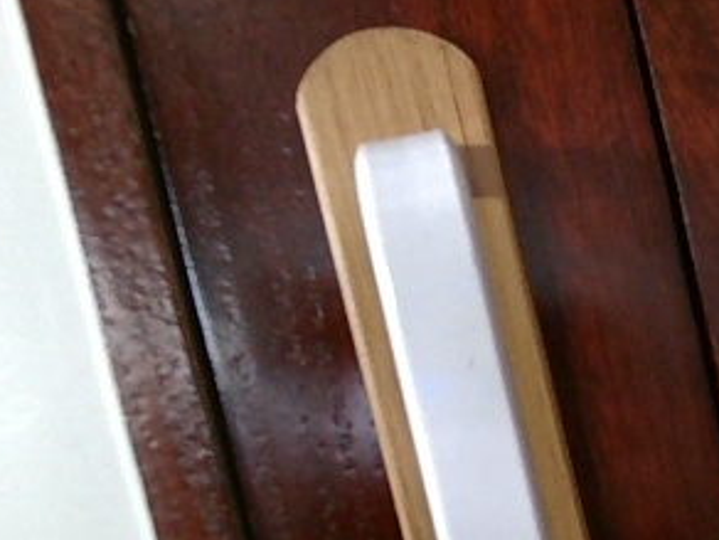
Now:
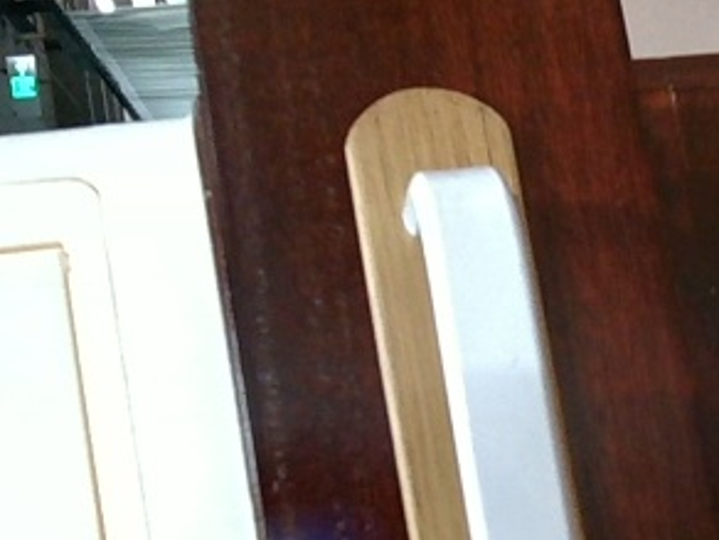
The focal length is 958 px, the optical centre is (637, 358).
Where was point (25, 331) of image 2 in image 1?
out of view
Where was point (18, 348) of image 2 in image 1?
out of view
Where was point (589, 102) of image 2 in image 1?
moved
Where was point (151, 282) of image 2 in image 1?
out of view
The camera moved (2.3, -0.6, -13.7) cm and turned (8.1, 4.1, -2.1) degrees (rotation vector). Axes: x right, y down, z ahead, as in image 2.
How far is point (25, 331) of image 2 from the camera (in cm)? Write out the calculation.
In image 1: out of view, so can't triangulate
Estimated depth ≈ 27.1 cm
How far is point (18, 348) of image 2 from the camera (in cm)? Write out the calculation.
In image 1: out of view, so can't triangulate
Estimated depth ≈ 27.0 cm
